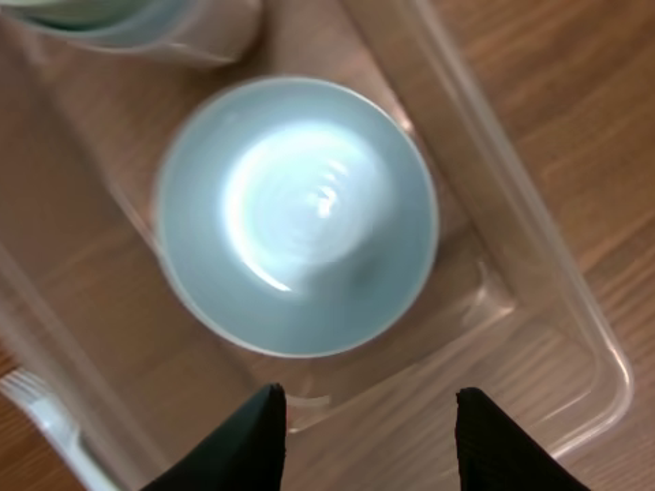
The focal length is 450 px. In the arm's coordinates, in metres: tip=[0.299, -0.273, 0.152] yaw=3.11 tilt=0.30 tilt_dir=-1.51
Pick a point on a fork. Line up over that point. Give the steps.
Fork: pixel (22, 386)
Where the gripper would land: (378, 277)
Error right in the picture: about -0.220 m
Error up in the picture: about -0.081 m
Picture right, in the arm's axes = (cos(yaw), sin(yaw)) = (cos(3.11), sin(3.11)) = (-1.000, 0.032)
Picture up, in the arm's axes = (-sin(yaw), cos(yaw)) = (-0.032, -1.000)
Move = error right * picture right + error up * picture up = -0.220 * (-1.000, 0.032) + (-0.081) * (-0.032, -1.000) = (0.223, 0.074) m
Goal = tip + move = (0.299, -0.273) + (0.223, 0.074) = (0.522, -0.199) m
Distance to move = sqrt(0.223^2 + 0.074^2) = 0.235 m
Already lined up (within 0.02 m)? 0.235 >= 0.02, so no
